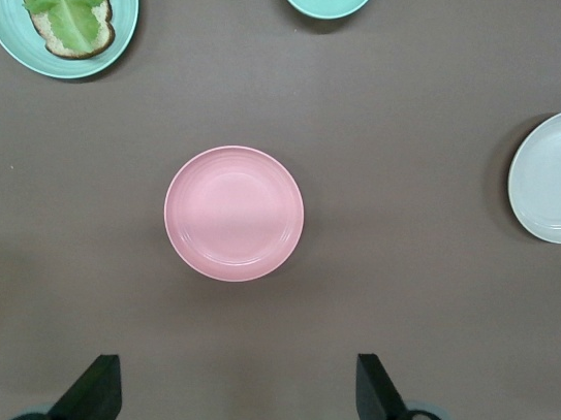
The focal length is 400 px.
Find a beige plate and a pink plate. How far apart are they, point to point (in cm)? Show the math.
Beige plate: pixel (553, 174), depth: about 57.9 cm
Pink plate: pixel (234, 213), depth: about 59.3 cm
Difference in the image plane: about 47.0 cm
Depth difference = 59.3 - 57.9 = 1.4 cm
Straight-line distance = sqrt(difference in the image plane^2 + depth difference^2) = sqrt(47.0^2 + 1.4^2) = 47.0 cm
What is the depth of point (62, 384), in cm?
65.0
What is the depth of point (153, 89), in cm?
55.7
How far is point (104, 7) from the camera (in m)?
0.519
